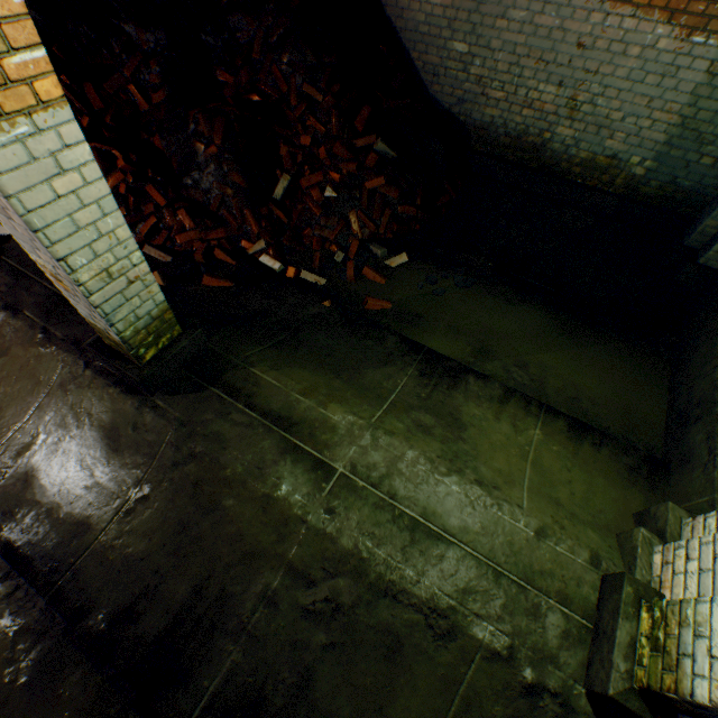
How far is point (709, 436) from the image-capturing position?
2863mm

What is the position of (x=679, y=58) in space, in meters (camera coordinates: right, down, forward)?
(3.18, -2.98, 3.56)

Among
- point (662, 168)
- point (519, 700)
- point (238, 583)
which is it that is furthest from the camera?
point (662, 168)

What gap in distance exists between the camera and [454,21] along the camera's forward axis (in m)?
4.26

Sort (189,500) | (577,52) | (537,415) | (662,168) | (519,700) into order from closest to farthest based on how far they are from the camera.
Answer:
(519,700), (189,500), (537,415), (577,52), (662,168)

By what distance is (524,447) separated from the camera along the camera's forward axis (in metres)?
3.11

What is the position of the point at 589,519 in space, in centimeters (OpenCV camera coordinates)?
(171, 119, 266)

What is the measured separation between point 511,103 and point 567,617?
17.6 feet

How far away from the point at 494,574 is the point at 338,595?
1.00m

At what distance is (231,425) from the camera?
2773 mm

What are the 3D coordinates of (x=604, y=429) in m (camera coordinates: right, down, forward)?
(2.36, 0.67, 3.45)

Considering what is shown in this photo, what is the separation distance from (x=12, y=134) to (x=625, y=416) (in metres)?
4.83

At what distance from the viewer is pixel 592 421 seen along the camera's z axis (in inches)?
138

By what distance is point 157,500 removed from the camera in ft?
8.69

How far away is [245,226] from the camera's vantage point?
4.47 metres

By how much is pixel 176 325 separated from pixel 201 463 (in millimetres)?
1116

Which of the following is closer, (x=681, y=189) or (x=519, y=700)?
(x=519, y=700)

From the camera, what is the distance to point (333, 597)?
230 cm

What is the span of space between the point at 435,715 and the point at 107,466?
278 cm

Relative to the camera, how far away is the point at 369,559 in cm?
229

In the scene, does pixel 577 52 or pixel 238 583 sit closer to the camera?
pixel 238 583

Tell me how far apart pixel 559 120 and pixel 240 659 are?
614 cm

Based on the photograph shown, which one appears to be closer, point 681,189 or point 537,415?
point 537,415
